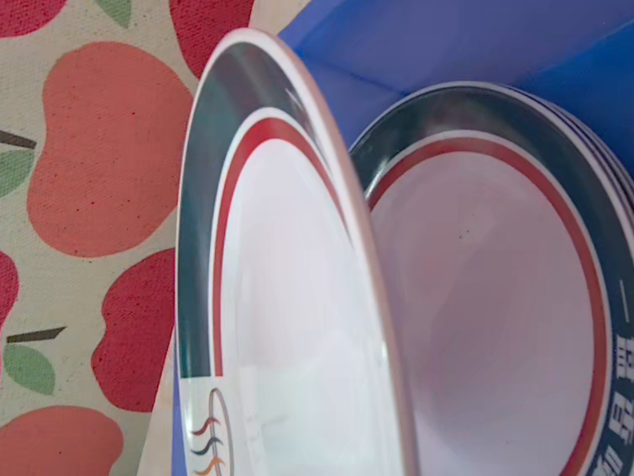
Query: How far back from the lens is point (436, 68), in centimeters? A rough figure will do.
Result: About 22 centimeters from the camera.
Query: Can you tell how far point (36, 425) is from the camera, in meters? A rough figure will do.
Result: Somewhere near 0.62 meters.
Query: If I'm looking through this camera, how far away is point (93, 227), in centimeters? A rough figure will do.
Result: Maybe 57 centimeters.
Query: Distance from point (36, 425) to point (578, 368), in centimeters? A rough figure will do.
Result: About 58 centimeters, straight-line.
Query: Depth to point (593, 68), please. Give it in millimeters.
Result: Somewhere near 199 millimeters.
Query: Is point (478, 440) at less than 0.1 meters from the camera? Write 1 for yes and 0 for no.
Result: 0
